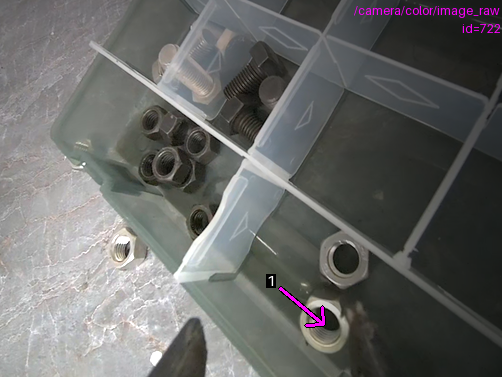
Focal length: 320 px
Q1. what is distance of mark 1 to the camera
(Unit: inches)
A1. 5.6 in

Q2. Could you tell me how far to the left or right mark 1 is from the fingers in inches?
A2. Right 0.9 in

